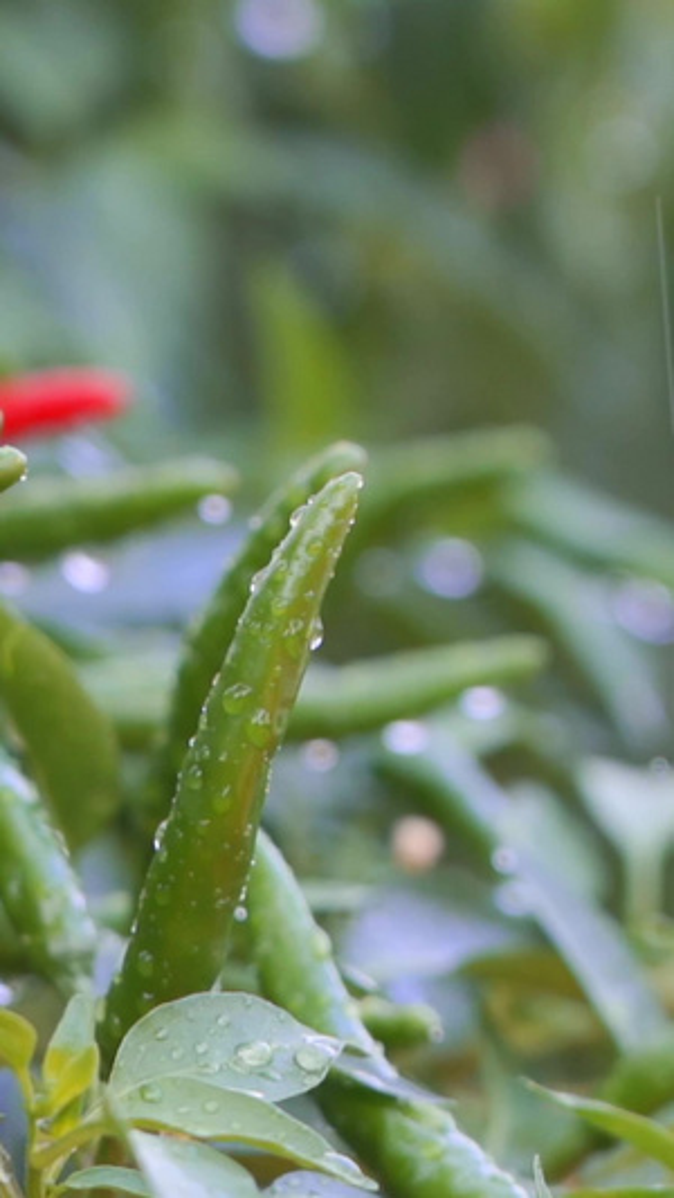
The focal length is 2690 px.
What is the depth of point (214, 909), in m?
0.233
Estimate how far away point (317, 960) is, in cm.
25.2
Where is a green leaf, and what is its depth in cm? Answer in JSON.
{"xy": [232, 1122], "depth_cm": 21.2}
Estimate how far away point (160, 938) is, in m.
0.235
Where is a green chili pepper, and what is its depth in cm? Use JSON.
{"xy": [228, 772], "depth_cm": 22.7}
